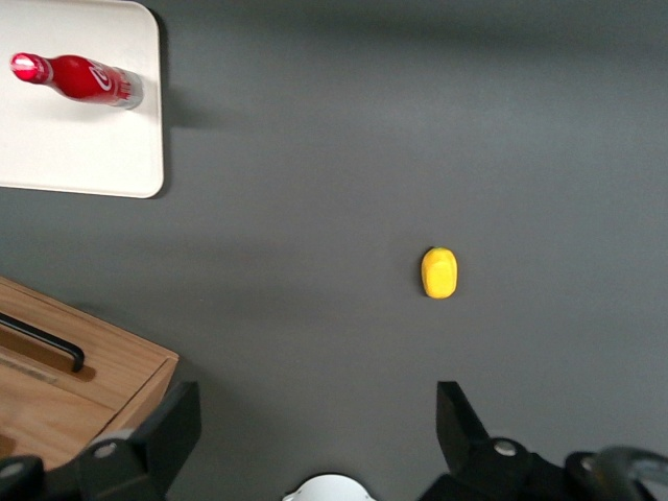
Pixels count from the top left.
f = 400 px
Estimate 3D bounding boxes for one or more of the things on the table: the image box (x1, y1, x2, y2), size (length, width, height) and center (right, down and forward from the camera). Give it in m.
- yellow computer mouse: [422, 247, 457, 299], [0.070, 0.047, 0.042], [0.158, 0.030, 0.610] m

